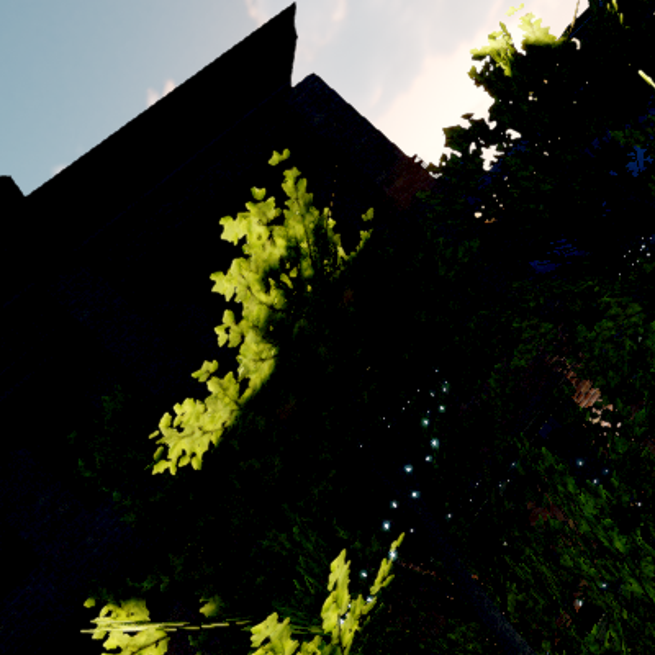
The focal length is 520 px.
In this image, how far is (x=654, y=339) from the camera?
328 cm

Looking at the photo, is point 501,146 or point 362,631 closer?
point 362,631

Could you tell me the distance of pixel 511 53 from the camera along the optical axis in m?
5.93

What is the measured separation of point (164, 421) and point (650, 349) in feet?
9.95

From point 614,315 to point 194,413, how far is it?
5.80 meters

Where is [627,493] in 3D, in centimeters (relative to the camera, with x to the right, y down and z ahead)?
(193, 108, 338)

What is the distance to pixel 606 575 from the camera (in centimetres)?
388

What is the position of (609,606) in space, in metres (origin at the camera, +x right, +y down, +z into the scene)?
(1.87, 1.86, 3.44)

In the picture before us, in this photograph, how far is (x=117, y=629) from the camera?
335 cm

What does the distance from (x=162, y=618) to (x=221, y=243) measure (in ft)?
18.2

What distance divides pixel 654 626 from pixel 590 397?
618 centimetres

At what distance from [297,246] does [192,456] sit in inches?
68.6

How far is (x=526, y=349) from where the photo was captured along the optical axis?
640cm

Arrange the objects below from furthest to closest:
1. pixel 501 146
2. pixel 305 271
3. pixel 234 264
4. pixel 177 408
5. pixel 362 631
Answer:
pixel 501 146 → pixel 305 271 → pixel 234 264 → pixel 177 408 → pixel 362 631

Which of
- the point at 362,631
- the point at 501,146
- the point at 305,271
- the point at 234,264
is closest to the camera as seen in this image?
the point at 362,631

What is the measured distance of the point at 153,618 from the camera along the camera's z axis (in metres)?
6.70

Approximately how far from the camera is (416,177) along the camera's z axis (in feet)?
30.2

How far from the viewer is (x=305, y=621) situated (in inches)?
128

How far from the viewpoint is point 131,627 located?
3.32 meters

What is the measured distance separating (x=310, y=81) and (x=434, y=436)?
22.1 feet

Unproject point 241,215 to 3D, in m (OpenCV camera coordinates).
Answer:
(-0.59, -0.75, 3.55)

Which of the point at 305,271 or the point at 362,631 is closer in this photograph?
the point at 362,631
